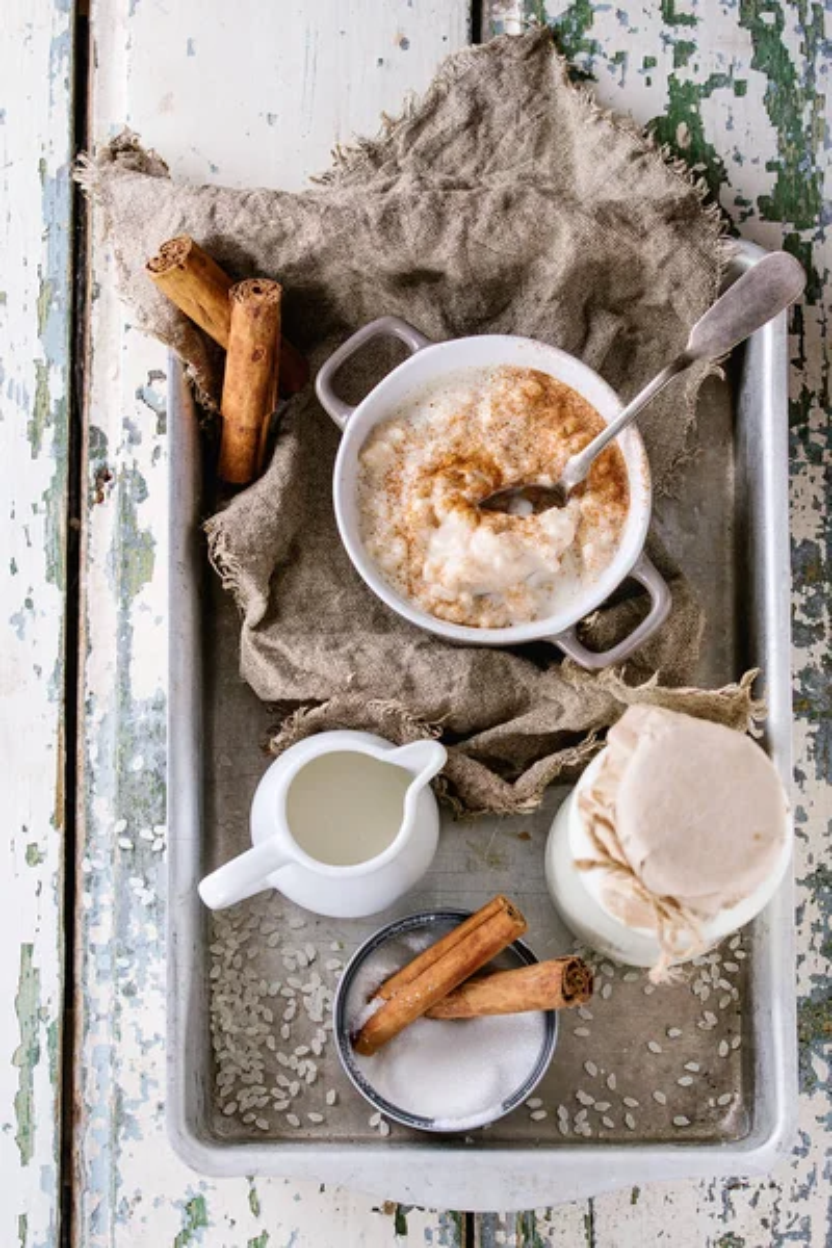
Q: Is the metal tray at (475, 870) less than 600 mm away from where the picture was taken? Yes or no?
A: no
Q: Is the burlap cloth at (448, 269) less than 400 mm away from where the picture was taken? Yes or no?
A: no
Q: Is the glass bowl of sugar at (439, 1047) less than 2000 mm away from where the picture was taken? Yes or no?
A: yes
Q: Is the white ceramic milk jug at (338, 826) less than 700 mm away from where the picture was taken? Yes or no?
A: no
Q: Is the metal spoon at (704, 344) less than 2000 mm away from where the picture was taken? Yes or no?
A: yes
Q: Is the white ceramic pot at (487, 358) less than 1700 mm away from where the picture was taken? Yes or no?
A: yes
